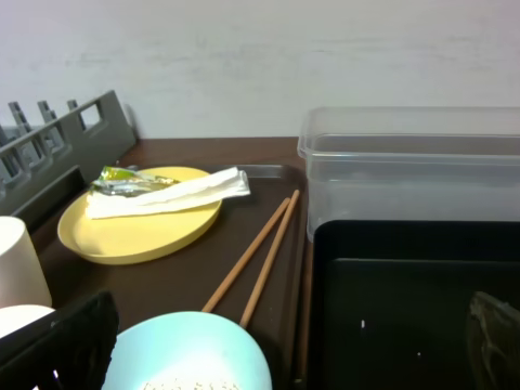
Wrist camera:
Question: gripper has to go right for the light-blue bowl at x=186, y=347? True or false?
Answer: False.

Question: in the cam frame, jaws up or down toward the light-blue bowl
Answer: Down.

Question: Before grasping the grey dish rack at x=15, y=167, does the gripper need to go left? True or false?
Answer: True.

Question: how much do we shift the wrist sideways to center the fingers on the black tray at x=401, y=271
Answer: Right: 107mm.

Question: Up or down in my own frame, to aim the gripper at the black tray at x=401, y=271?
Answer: Down.

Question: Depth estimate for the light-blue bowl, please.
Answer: About 235mm.

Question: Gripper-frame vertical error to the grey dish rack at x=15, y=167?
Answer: Down: 66mm.

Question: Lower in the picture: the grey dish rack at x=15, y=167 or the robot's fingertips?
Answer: The robot's fingertips.

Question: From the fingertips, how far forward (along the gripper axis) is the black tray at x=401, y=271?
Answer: About 198mm.

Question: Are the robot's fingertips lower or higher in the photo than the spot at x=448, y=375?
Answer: Higher.

